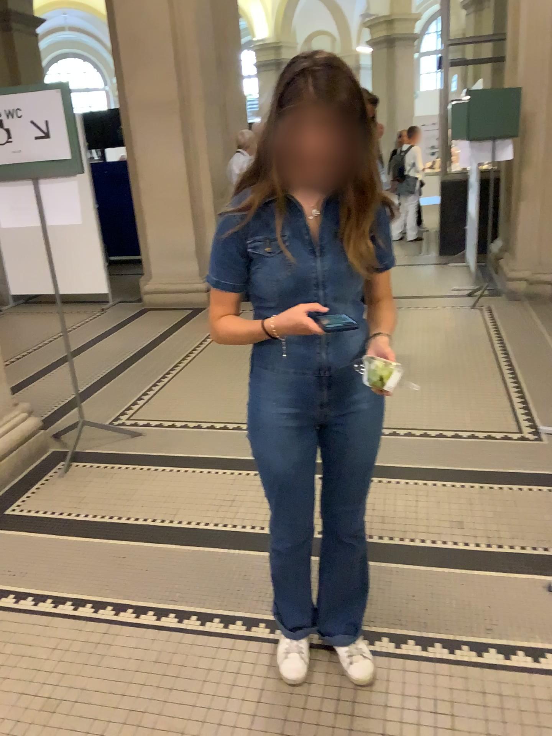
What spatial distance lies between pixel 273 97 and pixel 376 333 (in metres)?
0.60

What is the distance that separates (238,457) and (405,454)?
841mm

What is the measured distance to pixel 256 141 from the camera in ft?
4.56

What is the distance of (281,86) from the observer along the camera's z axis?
1265mm

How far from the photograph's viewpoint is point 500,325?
4.86 metres

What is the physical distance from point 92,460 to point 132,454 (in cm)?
21

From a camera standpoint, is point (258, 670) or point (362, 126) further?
point (258, 670)

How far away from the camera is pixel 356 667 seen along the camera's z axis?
5.90 feet

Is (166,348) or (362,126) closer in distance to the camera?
(362,126)

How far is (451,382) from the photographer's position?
385cm

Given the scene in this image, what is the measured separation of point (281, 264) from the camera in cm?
140

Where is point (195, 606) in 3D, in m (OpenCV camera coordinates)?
(-0.28, 0.83, 2.11)

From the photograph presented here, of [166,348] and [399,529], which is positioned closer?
[399,529]

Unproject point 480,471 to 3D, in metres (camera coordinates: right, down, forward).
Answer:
(0.94, 0.49, 2.83)

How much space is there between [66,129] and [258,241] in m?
1.82

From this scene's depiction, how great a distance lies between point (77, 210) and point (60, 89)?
21.0 inches

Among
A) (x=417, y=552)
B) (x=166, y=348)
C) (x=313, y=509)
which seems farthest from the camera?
(x=166, y=348)

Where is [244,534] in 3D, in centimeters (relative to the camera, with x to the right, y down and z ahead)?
(-13, 68, 246)

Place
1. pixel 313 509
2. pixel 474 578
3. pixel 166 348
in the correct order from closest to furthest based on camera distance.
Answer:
pixel 313 509
pixel 474 578
pixel 166 348

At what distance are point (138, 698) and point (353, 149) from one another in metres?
1.59

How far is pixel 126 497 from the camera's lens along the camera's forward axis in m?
2.83

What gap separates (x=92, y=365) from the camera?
4.57 metres

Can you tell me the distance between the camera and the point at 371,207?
1.38 metres
